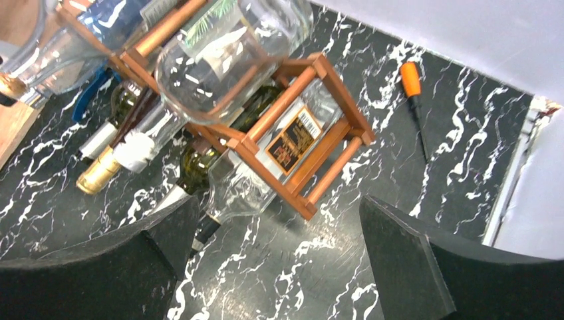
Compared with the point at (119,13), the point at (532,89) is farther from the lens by 215mm.
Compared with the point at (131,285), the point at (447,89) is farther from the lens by 450mm.
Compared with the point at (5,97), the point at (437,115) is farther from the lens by 233mm.
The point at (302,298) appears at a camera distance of 442mm.
